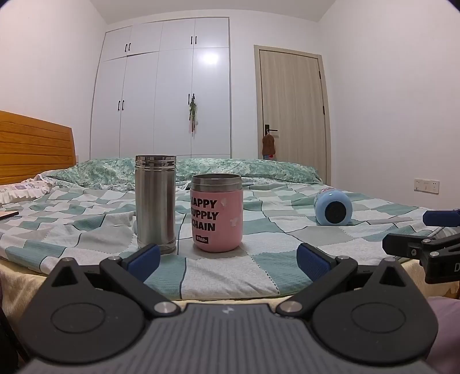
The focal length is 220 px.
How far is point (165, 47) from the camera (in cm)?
211.4
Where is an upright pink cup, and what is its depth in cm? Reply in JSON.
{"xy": [217, 213], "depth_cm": 29.9}
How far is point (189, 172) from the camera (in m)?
1.165
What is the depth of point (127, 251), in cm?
29.4
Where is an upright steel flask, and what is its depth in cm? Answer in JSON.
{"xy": [156, 202], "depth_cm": 29.4}
